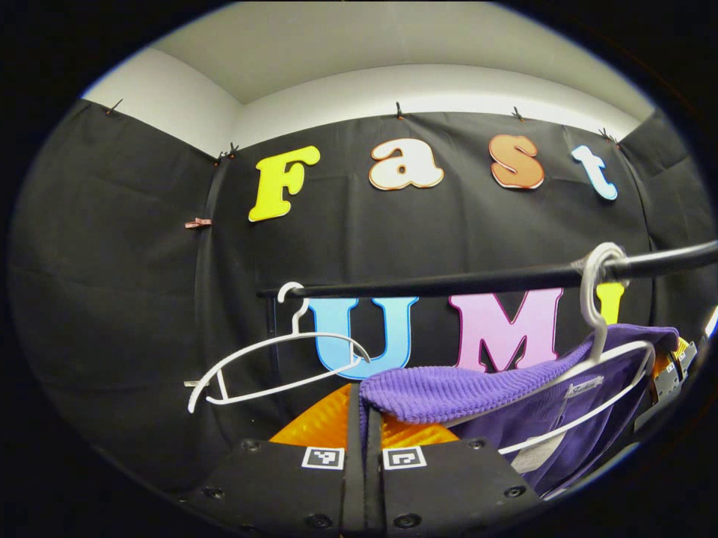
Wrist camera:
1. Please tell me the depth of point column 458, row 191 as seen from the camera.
63.2 centimeters
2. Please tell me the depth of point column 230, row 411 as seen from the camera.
72.8 centimeters
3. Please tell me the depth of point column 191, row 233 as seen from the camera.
80.4 centimeters
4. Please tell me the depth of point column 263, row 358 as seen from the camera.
74.0 centimeters
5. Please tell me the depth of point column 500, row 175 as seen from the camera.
60.3 centimeters
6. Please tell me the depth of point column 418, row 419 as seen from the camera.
8.6 centimeters
